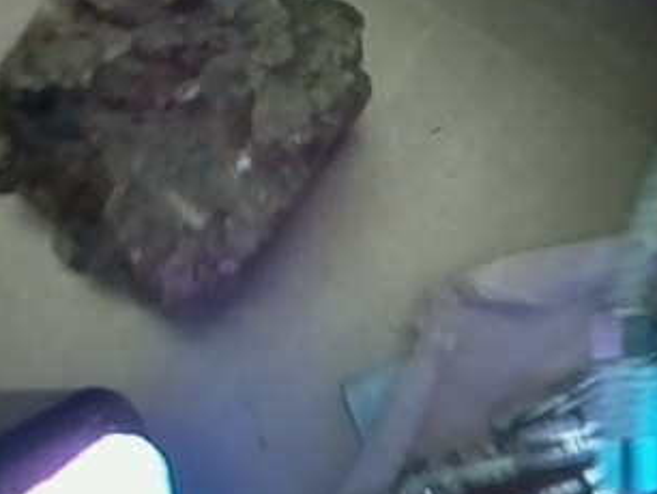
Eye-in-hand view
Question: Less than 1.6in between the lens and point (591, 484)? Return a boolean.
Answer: false

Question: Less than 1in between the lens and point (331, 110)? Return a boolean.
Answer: false

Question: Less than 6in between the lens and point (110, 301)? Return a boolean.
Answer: true

